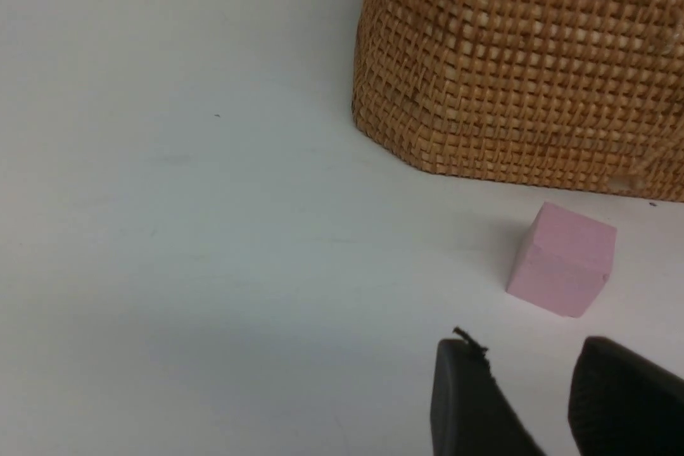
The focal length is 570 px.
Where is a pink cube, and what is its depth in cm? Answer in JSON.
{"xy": [563, 263], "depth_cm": 24.9}
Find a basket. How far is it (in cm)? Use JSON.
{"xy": [538, 92], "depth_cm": 28.5}
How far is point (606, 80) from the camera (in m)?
0.279
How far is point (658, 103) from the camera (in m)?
0.286
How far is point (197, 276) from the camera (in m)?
0.254
